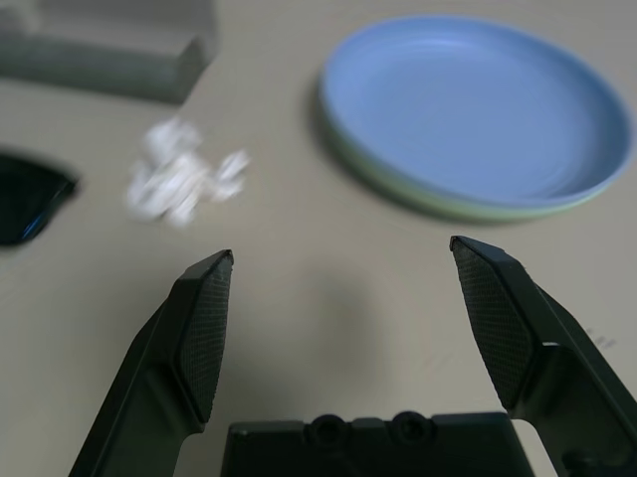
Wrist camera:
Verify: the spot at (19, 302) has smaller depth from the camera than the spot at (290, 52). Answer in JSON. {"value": true}
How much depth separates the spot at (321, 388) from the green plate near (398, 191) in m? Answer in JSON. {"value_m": 0.053}
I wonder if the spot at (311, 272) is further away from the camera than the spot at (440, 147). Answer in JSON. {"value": false}
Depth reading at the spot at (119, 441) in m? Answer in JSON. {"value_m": 0.067}
